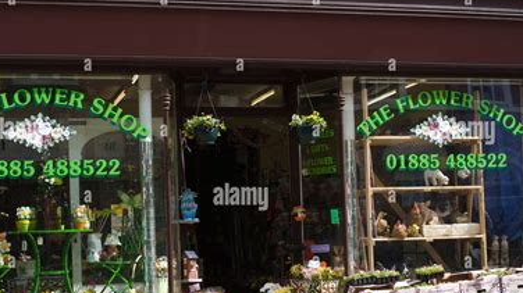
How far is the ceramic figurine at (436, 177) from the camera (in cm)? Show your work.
Endpoints: (423, 178), (449, 178)
Real size ≈ 34.9 cm
Size in pixels = 449 - 423 = 26 px
Focal length ≈ 800 px
Distance from the camera = focal length · real size / size in pixels = 800 · 34.9 / 26 = 1073.8 cm
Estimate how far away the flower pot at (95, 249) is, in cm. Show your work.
Endpoints: (94, 233), (94, 262)
Real size ≈ 36.8 cm
Size in pixels = 262 - 233 = 29 px
Distance from the camera = focal length · real size / size in pixels = 800 · 36.8 / 29 = 1015.2 cm
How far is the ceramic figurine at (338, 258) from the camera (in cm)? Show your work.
Endpoints: (337, 245), (338, 268)
Real size ≈ 30.4 cm
Size in pixels = √((338 - 337)² + (268 - 245)²) = 23 px
Distance from the camera = focal length · real size / size in pixels = 800 · 30.4 / 23 = 1057.4 cm
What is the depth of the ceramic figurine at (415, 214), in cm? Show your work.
Endpoints: (416, 202), (416, 224)
Real size ≈ 30.9 cm
Size in pixels = 224 - 202 = 22 px
Distance from the camera = focal length · real size / size in pixels = 800 · 30.9 / 22 = 1123.6 cm
